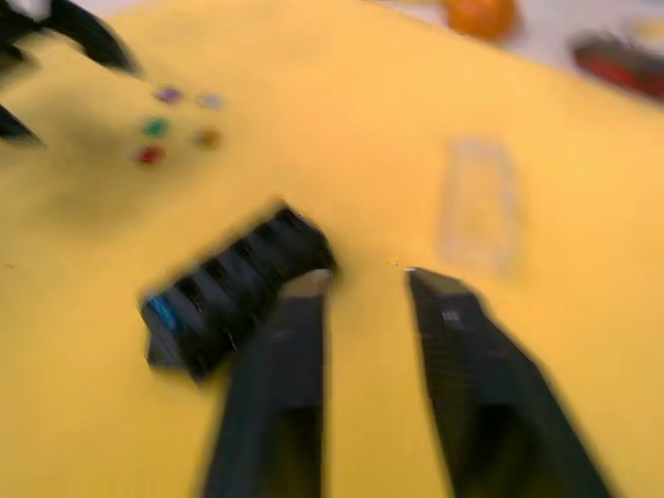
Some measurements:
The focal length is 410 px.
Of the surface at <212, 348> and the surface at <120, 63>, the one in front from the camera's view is the surface at <212, 348>.
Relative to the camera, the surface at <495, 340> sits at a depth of seven centimetres.
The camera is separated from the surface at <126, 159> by twenty-nine centimetres.
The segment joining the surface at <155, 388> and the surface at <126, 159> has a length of eighteen centimetres.
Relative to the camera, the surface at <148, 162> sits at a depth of twenty-eight centimetres.
